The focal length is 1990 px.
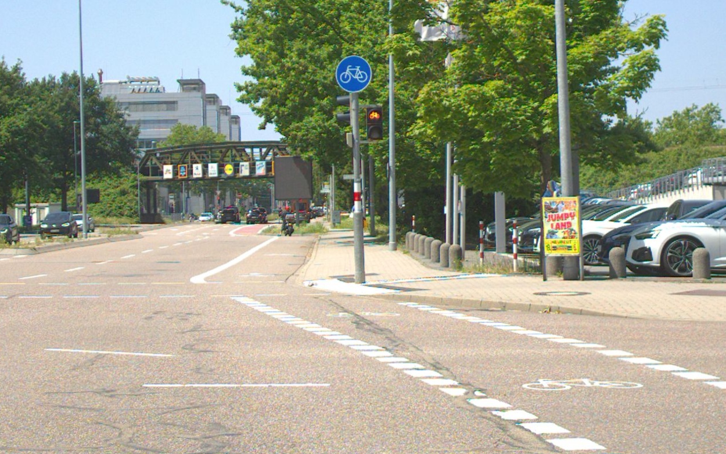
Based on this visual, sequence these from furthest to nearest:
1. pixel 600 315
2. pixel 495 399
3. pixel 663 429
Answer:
pixel 600 315, pixel 495 399, pixel 663 429

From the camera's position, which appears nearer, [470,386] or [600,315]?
[470,386]

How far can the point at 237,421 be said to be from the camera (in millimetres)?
12727

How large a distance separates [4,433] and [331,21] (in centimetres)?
5347

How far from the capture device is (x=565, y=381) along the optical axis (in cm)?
1513

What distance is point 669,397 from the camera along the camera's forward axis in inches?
556

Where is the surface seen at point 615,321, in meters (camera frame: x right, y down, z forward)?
(2.88, 1.07, 22.79)

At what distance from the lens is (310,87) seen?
220ft

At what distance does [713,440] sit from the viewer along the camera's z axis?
11.7 meters

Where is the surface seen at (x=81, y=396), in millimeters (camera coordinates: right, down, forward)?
(-2024, 1207, 14308)

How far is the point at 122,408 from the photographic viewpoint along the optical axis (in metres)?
13.5

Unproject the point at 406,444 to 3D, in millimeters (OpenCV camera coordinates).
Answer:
(252, 1258, 11593)

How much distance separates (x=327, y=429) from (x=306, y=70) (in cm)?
5478

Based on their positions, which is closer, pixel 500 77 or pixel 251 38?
pixel 500 77

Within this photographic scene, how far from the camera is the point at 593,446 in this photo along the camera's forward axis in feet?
37.9

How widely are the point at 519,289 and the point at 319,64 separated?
3703 centimetres

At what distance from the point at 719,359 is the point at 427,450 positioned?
20.3 ft

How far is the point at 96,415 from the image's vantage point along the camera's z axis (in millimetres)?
13102

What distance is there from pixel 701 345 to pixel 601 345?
36.8 inches

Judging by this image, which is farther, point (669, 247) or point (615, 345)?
point (669, 247)

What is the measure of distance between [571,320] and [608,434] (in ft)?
36.1

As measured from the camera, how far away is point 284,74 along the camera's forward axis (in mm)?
68893

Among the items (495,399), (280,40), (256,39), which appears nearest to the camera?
(495,399)
